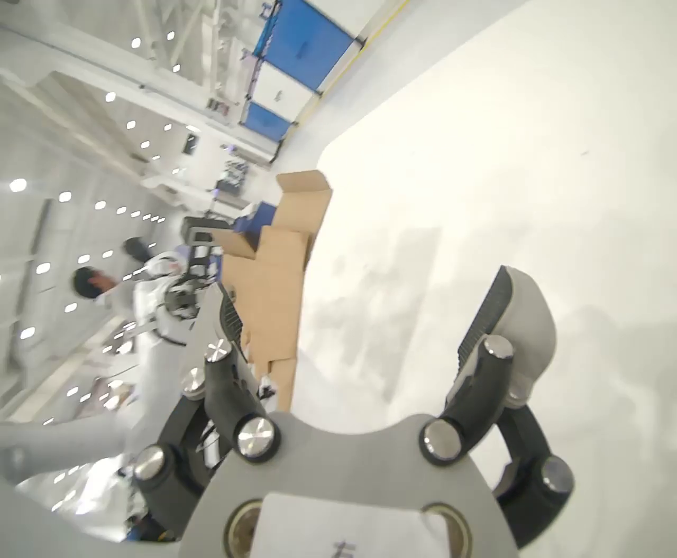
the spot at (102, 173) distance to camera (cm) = 471.1
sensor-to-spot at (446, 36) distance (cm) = 170.6
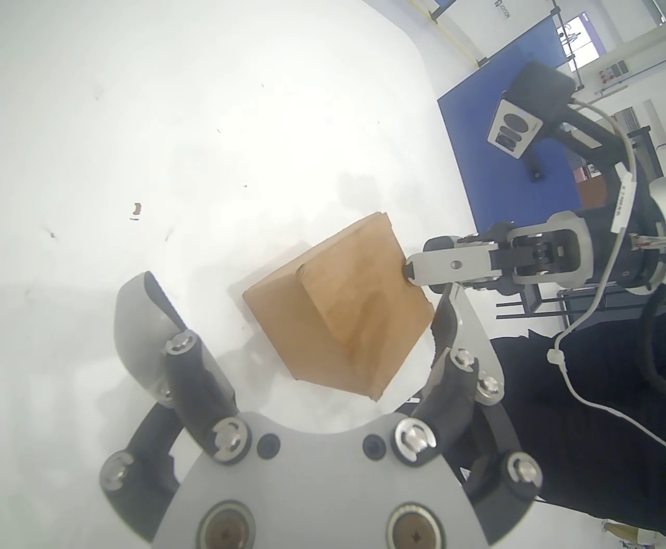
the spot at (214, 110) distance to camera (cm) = 19.3
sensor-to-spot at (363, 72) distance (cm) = 33.9
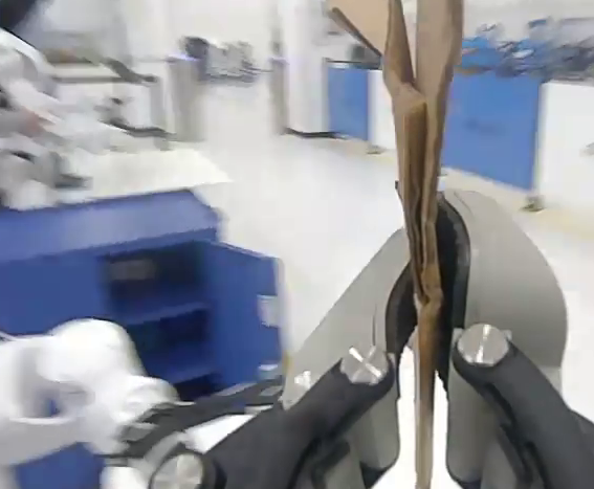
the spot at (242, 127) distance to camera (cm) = 635.3
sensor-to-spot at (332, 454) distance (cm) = 8.0
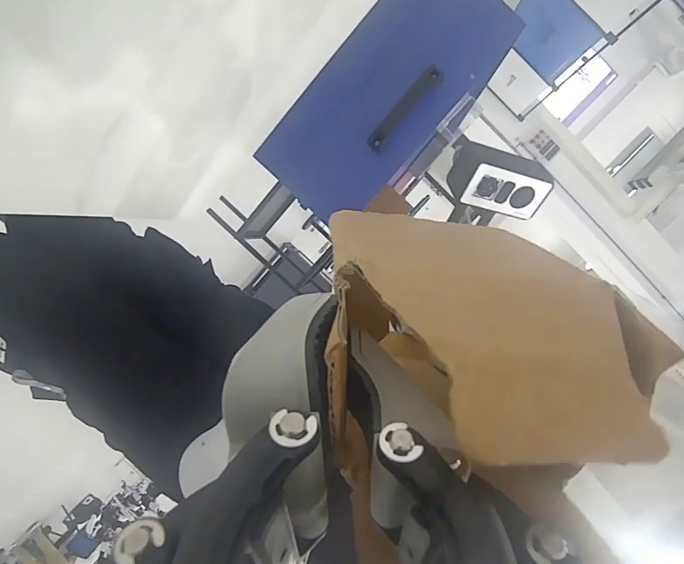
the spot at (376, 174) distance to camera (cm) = 66.6
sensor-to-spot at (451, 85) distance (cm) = 63.8
